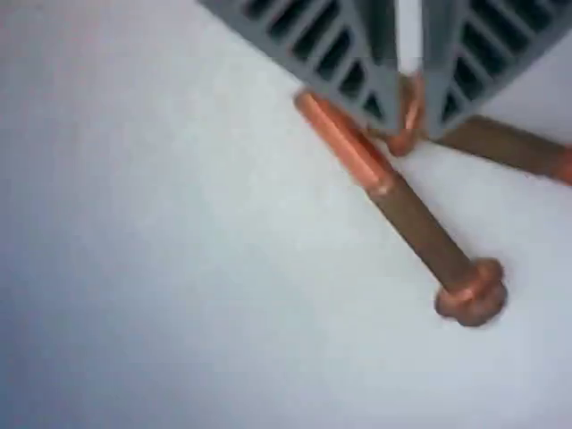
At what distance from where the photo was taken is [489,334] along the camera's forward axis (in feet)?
0.648

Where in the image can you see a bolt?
(500,146)
